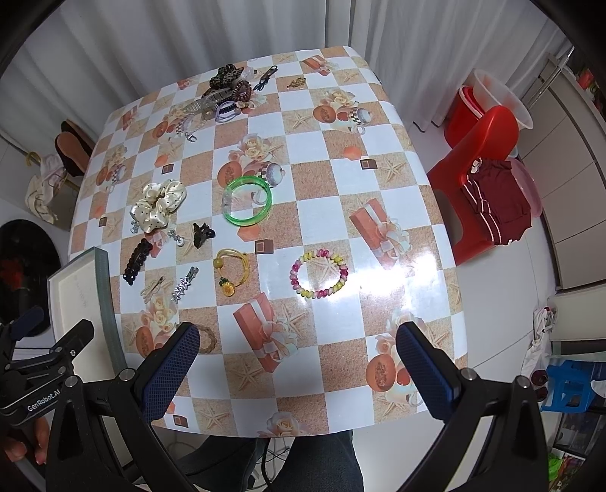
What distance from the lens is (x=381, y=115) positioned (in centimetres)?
35.2

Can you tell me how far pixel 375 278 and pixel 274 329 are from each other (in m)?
0.150

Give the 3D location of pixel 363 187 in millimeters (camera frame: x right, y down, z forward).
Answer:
(100, -107, 329)

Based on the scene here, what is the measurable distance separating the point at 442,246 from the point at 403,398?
0.223m

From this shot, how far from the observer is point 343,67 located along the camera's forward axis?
1.297 ft

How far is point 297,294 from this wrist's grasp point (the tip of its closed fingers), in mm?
172

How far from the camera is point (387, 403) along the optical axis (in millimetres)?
254

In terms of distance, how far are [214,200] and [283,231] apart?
0.123 m

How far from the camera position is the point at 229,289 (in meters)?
0.301

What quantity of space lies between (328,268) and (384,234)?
93 millimetres

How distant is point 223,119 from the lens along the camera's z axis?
0.378 metres

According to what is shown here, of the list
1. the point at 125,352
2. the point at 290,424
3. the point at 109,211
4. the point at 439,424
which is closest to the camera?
the point at 290,424

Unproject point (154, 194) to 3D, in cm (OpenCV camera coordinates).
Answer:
(-23.3, -10.5, 32.0)

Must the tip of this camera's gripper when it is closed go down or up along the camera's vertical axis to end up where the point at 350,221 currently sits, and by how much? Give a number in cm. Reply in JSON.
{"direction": "up", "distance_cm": 8.8}

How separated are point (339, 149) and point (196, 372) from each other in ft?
1.335

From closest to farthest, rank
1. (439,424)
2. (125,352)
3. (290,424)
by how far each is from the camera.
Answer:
(290,424) < (125,352) < (439,424)

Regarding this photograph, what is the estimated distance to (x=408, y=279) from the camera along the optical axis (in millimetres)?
292

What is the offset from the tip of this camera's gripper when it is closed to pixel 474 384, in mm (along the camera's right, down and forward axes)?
(63, 9, -73)

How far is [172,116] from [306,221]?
409 mm

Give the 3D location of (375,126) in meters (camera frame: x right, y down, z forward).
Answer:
(0.140, -0.233, 0.349)

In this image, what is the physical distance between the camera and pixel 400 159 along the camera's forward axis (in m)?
0.329

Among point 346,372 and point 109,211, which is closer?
point 346,372

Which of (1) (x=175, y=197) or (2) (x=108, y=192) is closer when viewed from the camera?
(1) (x=175, y=197)

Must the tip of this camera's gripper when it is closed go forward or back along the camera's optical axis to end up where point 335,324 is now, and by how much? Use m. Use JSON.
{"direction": "forward", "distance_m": 0.160}

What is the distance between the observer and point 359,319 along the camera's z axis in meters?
0.288

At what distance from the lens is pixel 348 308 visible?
0.292 meters

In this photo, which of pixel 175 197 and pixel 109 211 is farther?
pixel 109 211
